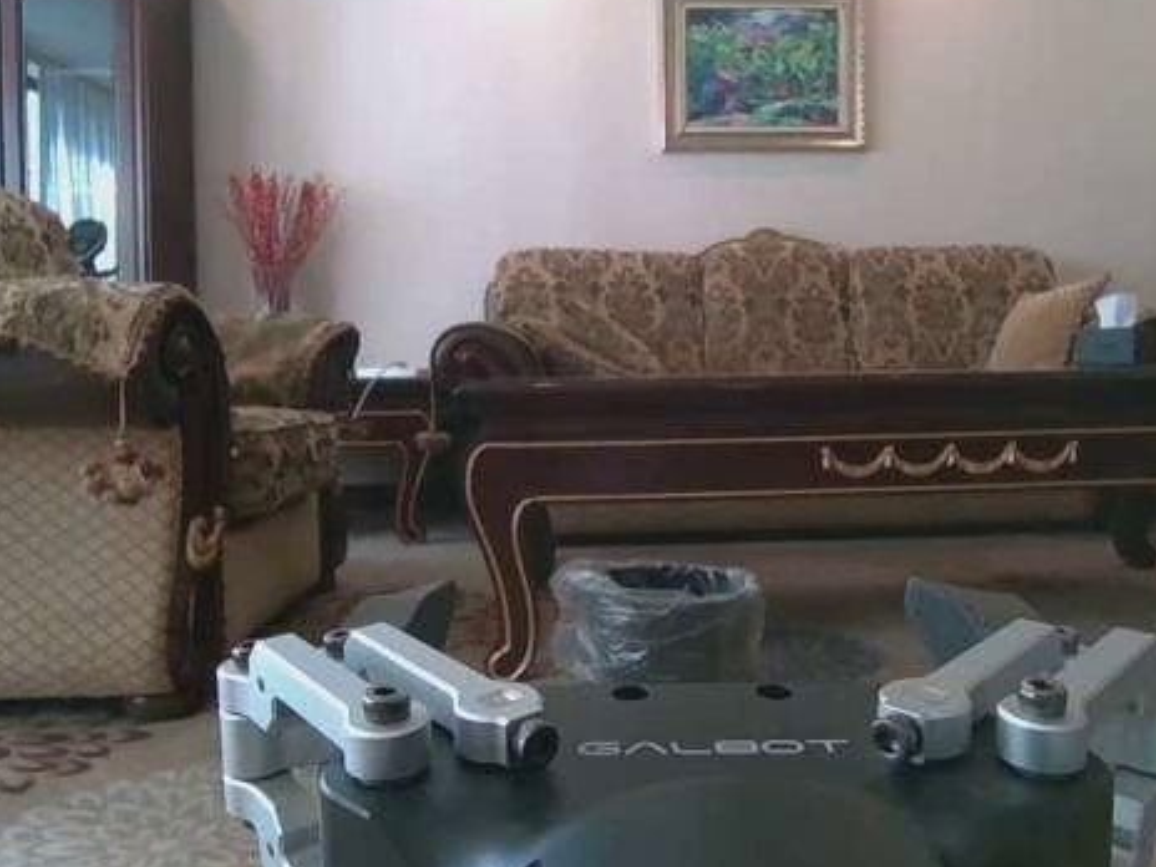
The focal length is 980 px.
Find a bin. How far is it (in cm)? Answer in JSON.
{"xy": [656, 619], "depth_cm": 110.3}
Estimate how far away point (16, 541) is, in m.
1.442
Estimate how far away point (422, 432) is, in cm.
291.2
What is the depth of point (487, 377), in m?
2.854
